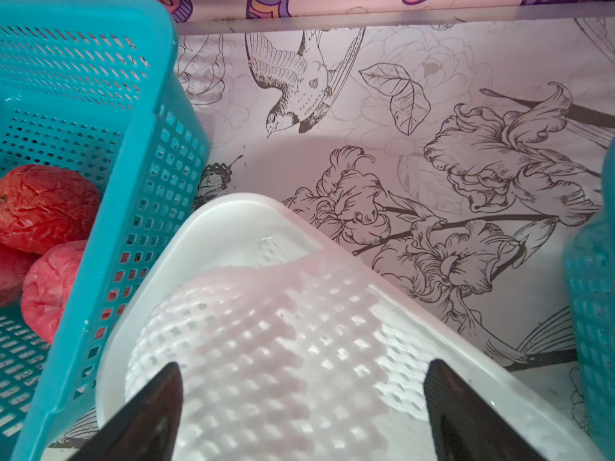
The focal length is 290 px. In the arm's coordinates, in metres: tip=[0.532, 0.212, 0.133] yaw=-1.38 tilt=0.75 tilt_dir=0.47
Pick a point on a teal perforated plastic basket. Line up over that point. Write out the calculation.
Teal perforated plastic basket: at (37, 77)
Spot straight below the gripper: (344, 334)
Gap right in the picture ~ -0.279 m
Gap up in the picture ~ 0.210 m
Picture right, in the arm's axes = (cos(yaw), sin(yaw)) = (cos(-1.38), sin(-1.38)) = (0.190, -0.982)
Picture up, in the arm's axes = (-sin(yaw), cos(yaw)) = (0.982, 0.190)
Move = gap right * picture right + gap up * picture up = -0.279 * (0.190, -0.982) + 0.210 * (0.982, 0.190) = (0.153, 0.314) m
Goal = tip + move = (0.532, 0.212) + (0.153, 0.314) = (0.685, 0.526) m
Distance to move = sqrt(0.153**2 + 0.314**2) = 0.349 m
Lined up before the move (within 0.02 m)? 0.349 >= 0.02, so no
